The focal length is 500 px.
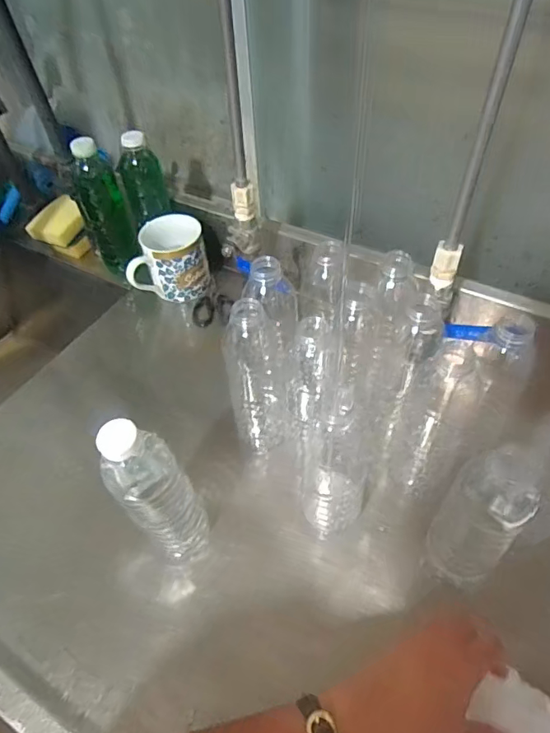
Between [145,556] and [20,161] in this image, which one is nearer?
[145,556]

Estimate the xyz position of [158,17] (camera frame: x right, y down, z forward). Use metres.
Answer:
(-0.168, -0.503, 0.726)

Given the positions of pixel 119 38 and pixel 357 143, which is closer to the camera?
pixel 357 143

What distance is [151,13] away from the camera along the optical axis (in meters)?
0.729

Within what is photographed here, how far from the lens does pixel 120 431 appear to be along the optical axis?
37.9 centimetres

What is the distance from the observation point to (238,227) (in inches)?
24.20

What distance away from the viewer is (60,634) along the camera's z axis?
1.604 feet

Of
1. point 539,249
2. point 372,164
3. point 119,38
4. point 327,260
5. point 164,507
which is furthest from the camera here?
point 119,38

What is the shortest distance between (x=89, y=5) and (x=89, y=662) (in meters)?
0.904

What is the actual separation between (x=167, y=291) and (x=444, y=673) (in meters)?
0.578

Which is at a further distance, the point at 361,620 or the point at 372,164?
the point at 372,164

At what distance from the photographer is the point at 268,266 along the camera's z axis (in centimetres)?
49.9

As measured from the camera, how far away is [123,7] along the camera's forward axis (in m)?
0.748

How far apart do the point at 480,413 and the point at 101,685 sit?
16.96 inches

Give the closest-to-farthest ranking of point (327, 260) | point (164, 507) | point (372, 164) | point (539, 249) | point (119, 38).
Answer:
point (164, 507)
point (327, 260)
point (539, 249)
point (372, 164)
point (119, 38)

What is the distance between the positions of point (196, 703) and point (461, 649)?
0.238 m

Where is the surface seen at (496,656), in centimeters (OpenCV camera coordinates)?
(16.3, 21.5, 37.2)

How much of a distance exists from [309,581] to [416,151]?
1.824 ft

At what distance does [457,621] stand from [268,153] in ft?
2.057

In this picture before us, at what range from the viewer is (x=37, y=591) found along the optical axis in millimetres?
515

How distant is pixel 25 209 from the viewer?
0.913 meters

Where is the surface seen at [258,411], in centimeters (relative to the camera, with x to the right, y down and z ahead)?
(-1.8, 4.8, 54.1)

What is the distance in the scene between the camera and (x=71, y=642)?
0.484 metres
